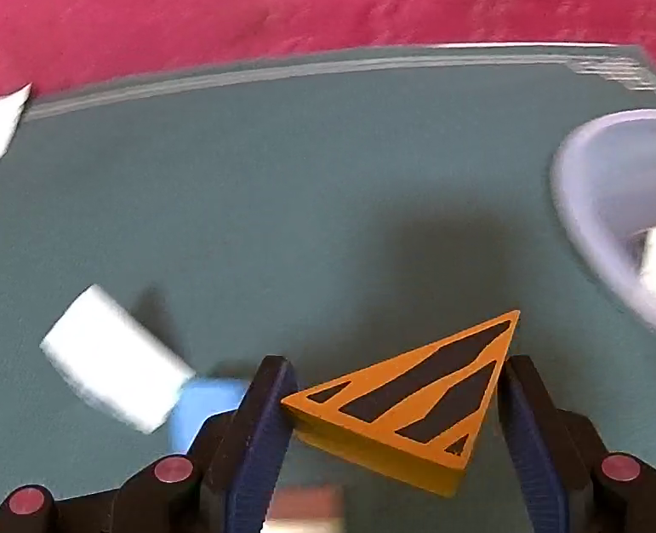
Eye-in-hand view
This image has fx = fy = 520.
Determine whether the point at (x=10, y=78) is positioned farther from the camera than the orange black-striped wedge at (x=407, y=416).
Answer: Yes
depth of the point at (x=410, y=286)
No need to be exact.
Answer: 26 cm
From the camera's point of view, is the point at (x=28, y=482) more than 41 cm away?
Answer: No
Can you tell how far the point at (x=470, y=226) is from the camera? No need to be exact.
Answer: 28 cm
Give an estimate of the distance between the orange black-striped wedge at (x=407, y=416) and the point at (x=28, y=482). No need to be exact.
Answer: 18 cm
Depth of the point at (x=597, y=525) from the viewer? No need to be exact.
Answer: 6 cm
